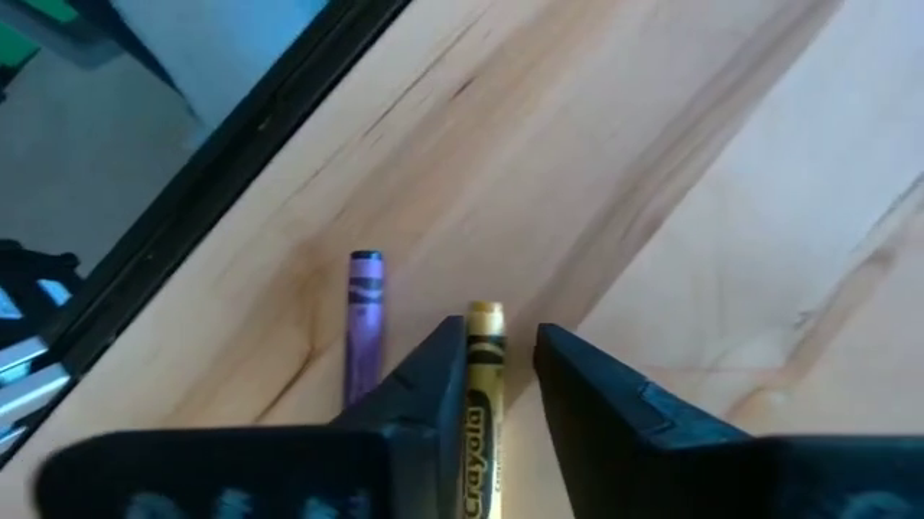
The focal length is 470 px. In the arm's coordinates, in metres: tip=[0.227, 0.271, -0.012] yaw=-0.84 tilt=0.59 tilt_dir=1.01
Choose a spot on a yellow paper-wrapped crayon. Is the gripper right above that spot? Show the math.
Yellow paper-wrapped crayon: pixel (484, 378)
Going straight down, the gripper lands at: (517, 339)
Offset right in the picture ≈ -0.007 m
Offset up in the picture ≈ -0.008 m
Picture right, in the arm's axes = (cos(yaw), sin(yaw)) = (cos(-0.84), sin(-0.84)) = (0.667, -0.745)
Picture up, in the arm's axes = (-sin(yaw), cos(yaw)) = (0.745, 0.667)
Move = offset right * picture right + offset up * picture up = -0.007 * (0.667, -0.745) + (-0.008) * (0.745, 0.667) = (-0.011, 0.000) m
Target = tip + move = (0.227, 0.271) + (-0.011, 0.000) = (0.216, 0.271) m
Distance to move = sqrt((-0.011)^2 + 0.000^2) = 0.011 m
Lined up (within 0.02 m)? 0.011 < 0.02, so yes
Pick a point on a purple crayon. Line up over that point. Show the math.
Purple crayon: pixel (364, 320)
Going straight down, the gripper lands at: (517, 339)
Offset right in the picture ≈ -0.037 m
Offset up in the picture ≈ 0.005 m
Picture right, in the arm's axes = (cos(yaw), sin(yaw)) = (cos(-0.84), sin(-0.84)) = (0.667, -0.745)
Picture up, in the arm's axes = (-sin(yaw), cos(yaw)) = (0.745, 0.667)
Move = offset right * picture right + offset up * picture up = -0.037 * (0.667, -0.745) + 0.005 * (0.745, 0.667) = (-0.021, 0.031) m
Target = tip + move = (0.227, 0.271) + (-0.021, 0.031) = (0.206, 0.302) m
Distance to move = sqrt((-0.021)^2 + 0.031^2) = 0.037 m
Lined up before the move (within 0.02 m)? 0.037 >= 0.02, so no
